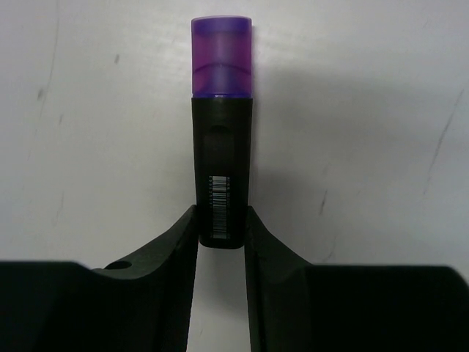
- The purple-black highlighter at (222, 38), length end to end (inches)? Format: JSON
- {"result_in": 4.0}
